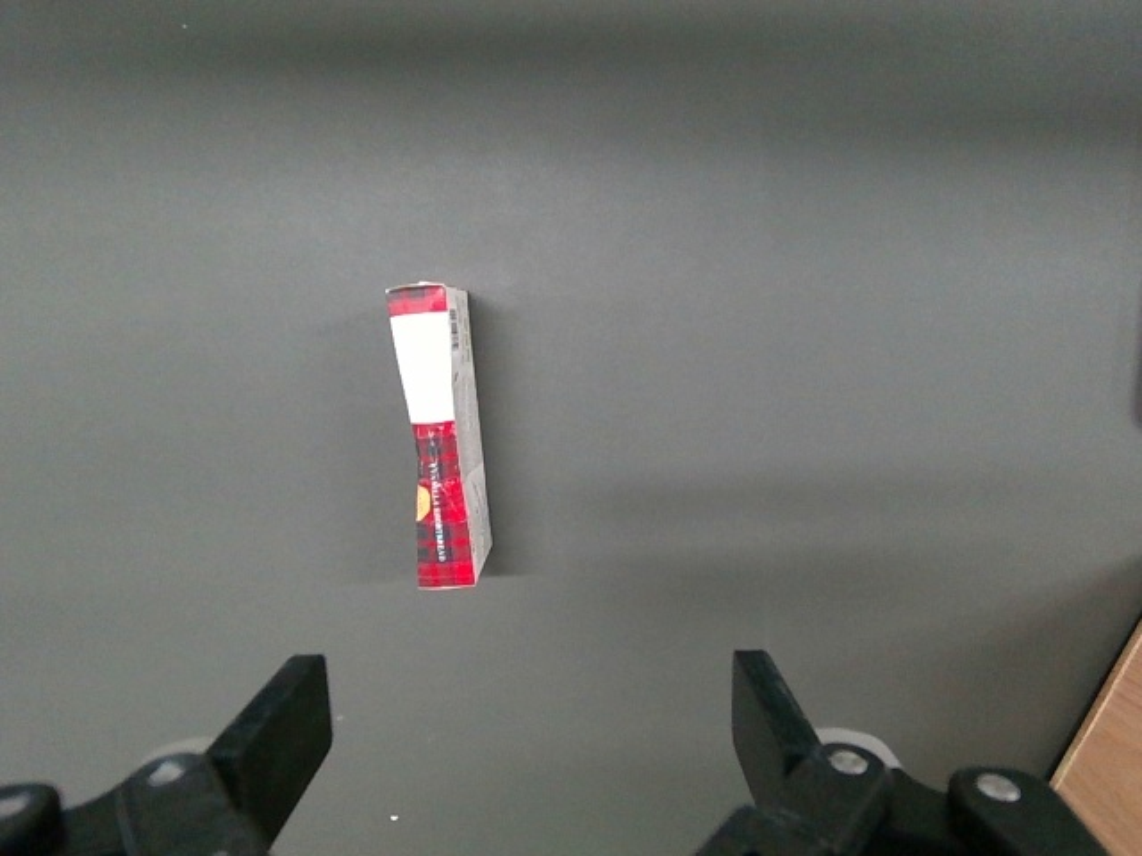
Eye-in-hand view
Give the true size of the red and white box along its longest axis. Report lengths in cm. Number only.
20.9
